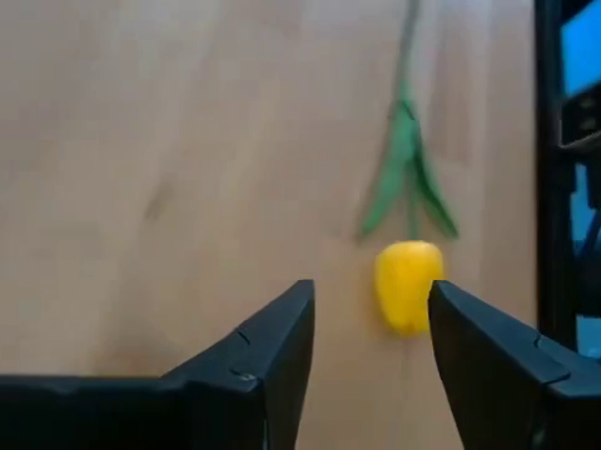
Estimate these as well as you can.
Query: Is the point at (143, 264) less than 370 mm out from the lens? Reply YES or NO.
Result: YES
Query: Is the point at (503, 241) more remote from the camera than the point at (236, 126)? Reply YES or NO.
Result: YES
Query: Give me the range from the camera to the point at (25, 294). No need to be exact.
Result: 171 mm
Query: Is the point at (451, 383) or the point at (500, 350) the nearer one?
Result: the point at (500, 350)
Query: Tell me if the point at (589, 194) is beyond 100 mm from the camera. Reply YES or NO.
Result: YES
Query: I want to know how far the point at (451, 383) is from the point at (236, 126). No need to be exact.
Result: 174 mm
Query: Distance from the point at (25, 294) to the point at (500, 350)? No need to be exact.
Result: 179 mm
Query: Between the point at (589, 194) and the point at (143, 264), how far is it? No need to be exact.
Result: 290 mm
